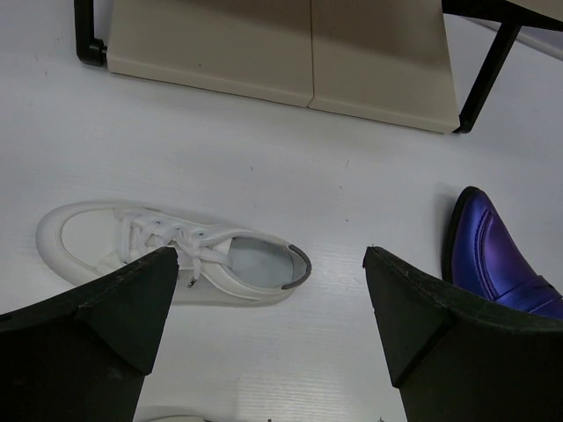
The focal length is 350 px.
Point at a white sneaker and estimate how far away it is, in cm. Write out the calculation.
Position in the image: (227, 279)
Edge pixels: (37, 231), (305, 280)
Apparent size = √((305 − 37)² + (280 − 231)²) = 272 px
Actual size ≈ 23.0 cm
Depth = focal length × actual size ÷ apparent size = 350 × 23.0 ÷ 272 = 29.6 cm
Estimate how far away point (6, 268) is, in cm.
30.2
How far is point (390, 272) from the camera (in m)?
0.119
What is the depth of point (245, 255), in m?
0.361
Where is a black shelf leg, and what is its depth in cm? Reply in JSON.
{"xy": [507, 34], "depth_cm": 44.5}
